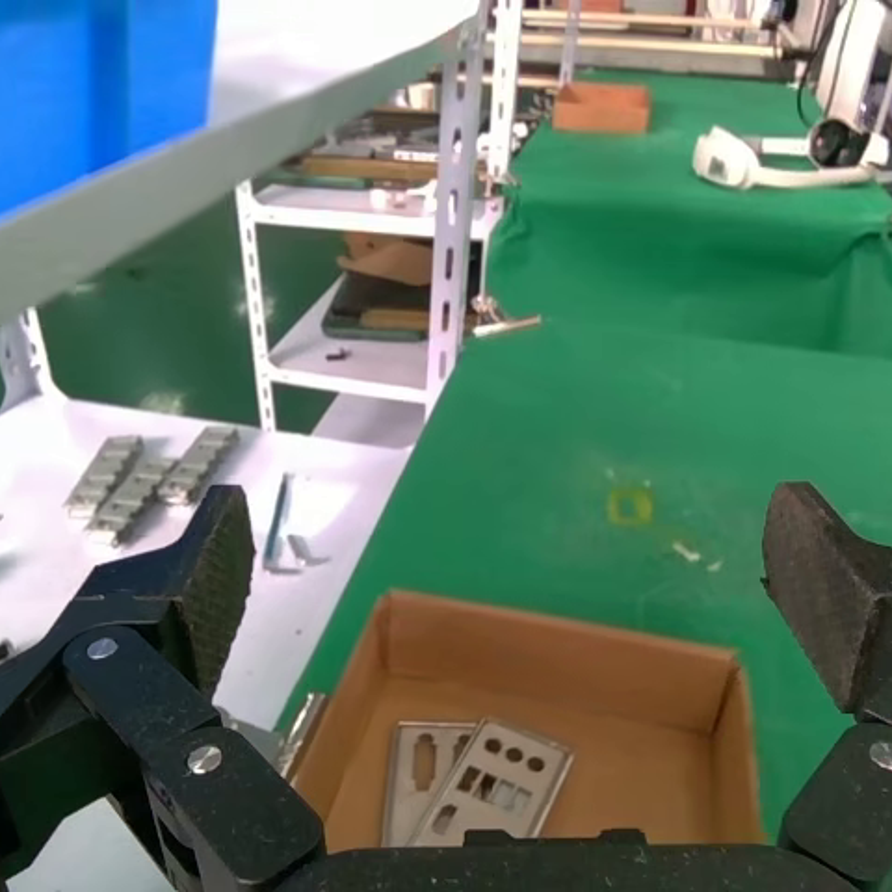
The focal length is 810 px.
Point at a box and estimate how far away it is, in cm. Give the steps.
Pixel: (636, 697)
Edges: (323, 722), (750, 714)
Size in pixels = √((750 - 323)² + (722 - 714)²) = 427 px
True size ≈ 19.2 cm
Distance from the camera = focal length · true size / size in pixels = 810 · 19.2 / 427 = 36.4 cm
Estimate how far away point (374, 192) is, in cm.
153.1
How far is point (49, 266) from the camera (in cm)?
20.2
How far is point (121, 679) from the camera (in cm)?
10.1
